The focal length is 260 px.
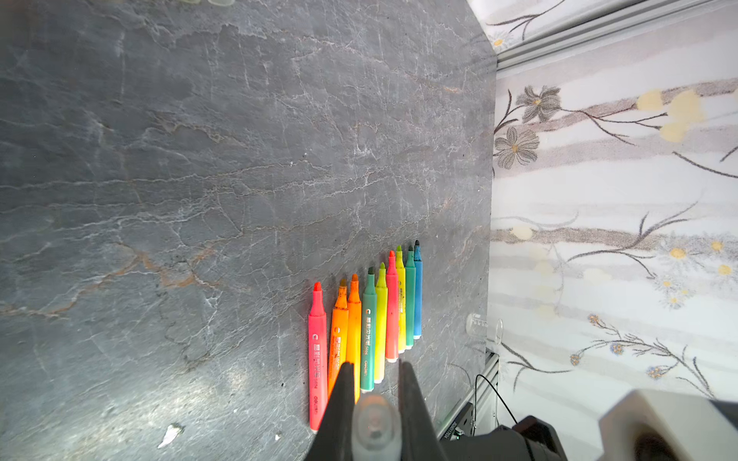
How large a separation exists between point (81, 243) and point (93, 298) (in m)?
0.03

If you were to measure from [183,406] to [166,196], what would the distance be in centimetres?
11.7

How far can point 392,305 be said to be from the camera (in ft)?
0.97

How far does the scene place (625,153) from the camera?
536 millimetres

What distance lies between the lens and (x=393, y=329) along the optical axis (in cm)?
29.7

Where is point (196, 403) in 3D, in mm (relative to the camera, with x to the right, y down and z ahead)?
(-112, 102, 160)

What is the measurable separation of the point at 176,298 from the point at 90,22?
133 millimetres

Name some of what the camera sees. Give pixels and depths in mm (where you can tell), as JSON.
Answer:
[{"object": "clear beaker", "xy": [483, 327]}, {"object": "translucent pen cap", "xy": [375, 427], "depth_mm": 65}]

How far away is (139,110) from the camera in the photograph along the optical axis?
5.31 inches

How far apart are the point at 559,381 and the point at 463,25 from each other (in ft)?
2.46

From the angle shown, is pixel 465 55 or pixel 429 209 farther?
pixel 465 55

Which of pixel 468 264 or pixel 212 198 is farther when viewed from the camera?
pixel 468 264

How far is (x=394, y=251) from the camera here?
317mm

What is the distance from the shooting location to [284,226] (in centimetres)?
20.2

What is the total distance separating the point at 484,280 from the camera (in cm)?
59.3

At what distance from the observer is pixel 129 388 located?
0.14 meters

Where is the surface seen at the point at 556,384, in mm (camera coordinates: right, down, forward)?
(429, 352, 618)

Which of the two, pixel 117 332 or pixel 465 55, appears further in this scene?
pixel 465 55
